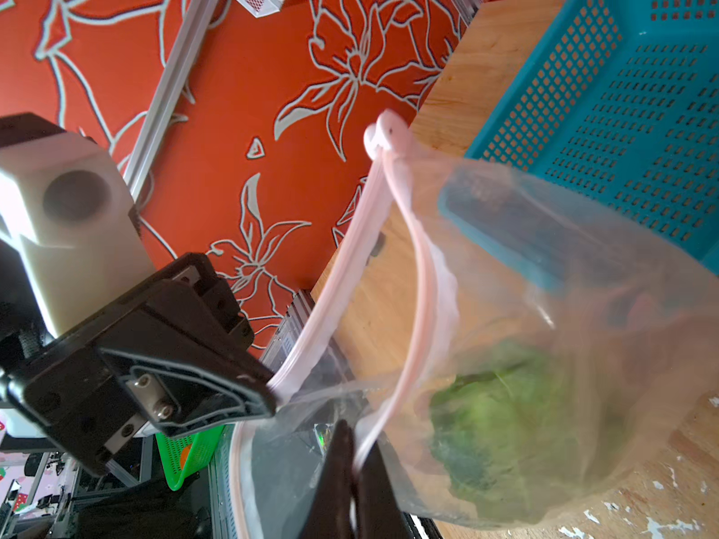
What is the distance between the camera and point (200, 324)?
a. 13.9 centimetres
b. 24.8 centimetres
a
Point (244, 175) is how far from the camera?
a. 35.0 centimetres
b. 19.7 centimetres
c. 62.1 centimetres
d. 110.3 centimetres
c
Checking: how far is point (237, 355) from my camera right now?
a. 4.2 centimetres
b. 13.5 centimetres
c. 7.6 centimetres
b
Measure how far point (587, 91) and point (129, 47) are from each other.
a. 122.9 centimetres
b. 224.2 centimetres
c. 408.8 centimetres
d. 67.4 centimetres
d
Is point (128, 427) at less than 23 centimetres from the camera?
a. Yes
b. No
a
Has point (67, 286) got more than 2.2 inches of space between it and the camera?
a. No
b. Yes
b
